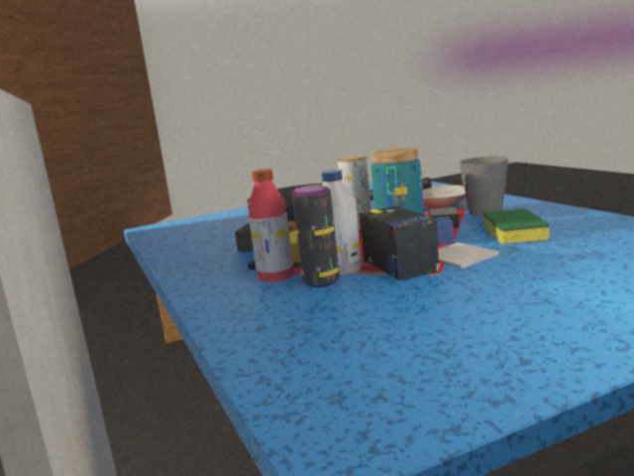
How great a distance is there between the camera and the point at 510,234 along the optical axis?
880mm

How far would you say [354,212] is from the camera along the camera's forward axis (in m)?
0.82

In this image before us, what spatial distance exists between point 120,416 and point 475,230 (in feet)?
5.89

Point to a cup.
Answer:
(484,183)

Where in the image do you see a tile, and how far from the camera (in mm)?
[464,255], 839 mm

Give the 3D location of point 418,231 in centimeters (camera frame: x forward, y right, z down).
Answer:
(77.1, 13.6, -0.9)

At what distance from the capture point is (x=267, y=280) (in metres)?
0.83

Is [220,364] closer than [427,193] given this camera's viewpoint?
Yes

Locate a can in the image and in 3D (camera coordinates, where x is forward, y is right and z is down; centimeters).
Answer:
(316,235), at (76.6, -0.1, -0.3)

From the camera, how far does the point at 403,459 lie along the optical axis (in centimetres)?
41.8

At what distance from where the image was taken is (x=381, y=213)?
0.84 meters

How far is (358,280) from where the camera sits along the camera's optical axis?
80.1 cm

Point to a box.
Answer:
(399, 242)

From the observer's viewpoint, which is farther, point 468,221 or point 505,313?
point 468,221

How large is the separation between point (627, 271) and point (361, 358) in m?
0.38

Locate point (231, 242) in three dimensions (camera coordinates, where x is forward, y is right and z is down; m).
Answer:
(1.082, -0.162, 0.008)

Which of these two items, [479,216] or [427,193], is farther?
[427,193]

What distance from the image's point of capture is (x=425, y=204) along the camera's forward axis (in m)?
1.15

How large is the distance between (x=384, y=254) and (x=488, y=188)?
337 millimetres

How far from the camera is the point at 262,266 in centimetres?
83.0

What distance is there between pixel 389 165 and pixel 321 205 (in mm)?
194
